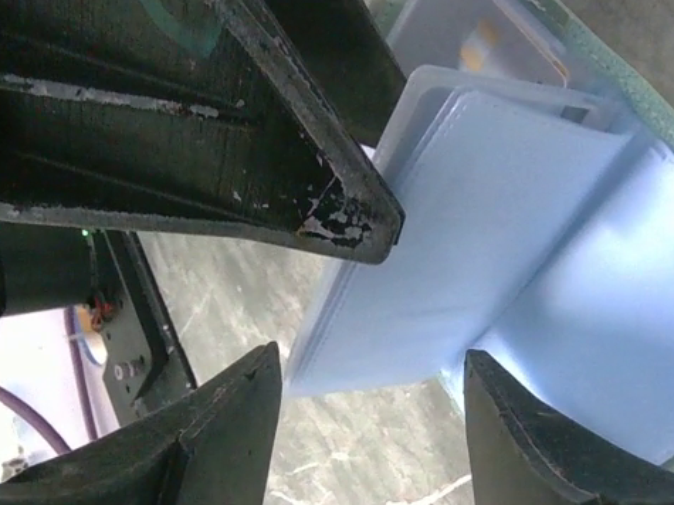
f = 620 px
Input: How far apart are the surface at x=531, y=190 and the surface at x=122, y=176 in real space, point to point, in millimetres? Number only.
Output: 80
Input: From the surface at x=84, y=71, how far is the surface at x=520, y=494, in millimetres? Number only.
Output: 91
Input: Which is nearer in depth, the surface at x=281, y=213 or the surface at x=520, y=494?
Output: surface at x=520, y=494
